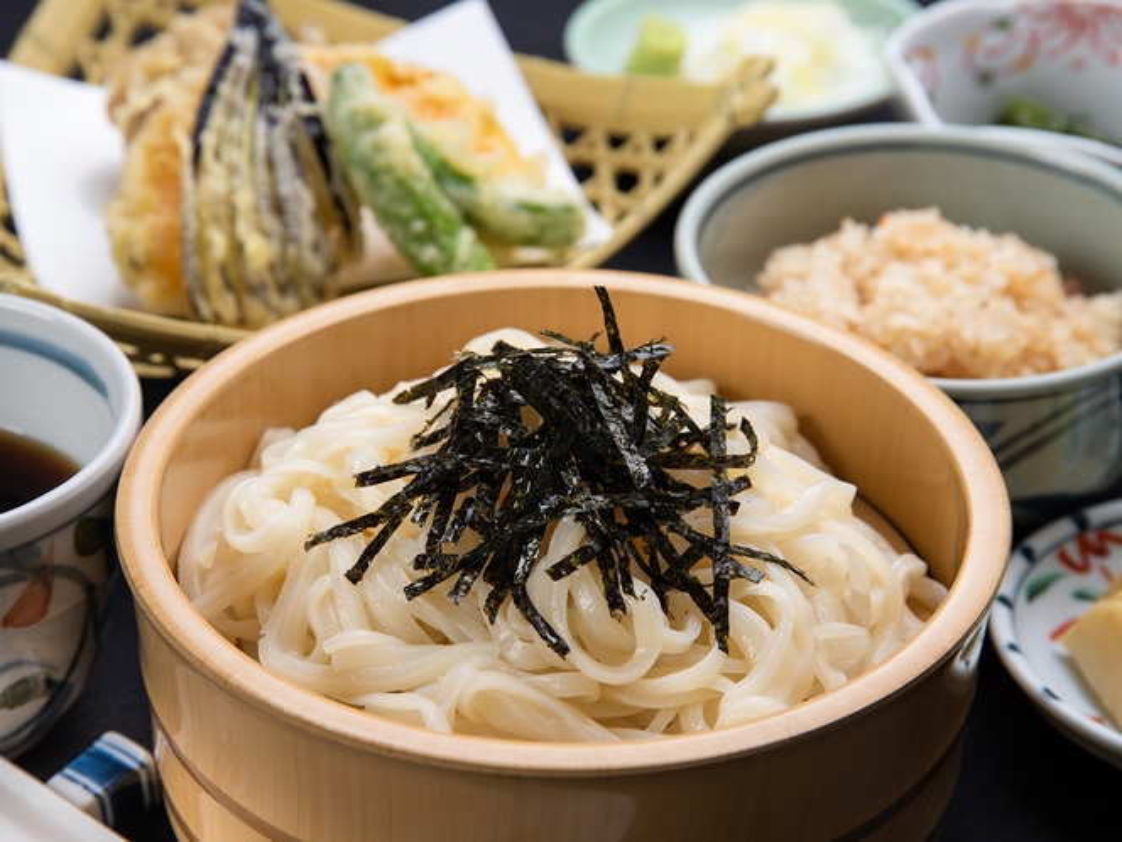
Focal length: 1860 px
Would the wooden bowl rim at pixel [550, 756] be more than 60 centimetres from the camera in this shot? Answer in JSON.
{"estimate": false}
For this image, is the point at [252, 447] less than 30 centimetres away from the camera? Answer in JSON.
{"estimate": false}
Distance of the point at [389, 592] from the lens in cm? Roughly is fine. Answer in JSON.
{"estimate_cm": 46}
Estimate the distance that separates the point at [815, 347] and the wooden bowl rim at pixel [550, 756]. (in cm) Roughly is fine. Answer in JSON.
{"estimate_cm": 18}
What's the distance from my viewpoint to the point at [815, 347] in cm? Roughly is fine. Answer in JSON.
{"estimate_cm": 52}
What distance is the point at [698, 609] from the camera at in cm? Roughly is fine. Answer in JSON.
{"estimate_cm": 45}
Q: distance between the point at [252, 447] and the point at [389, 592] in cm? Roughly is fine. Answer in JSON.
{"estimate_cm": 9}
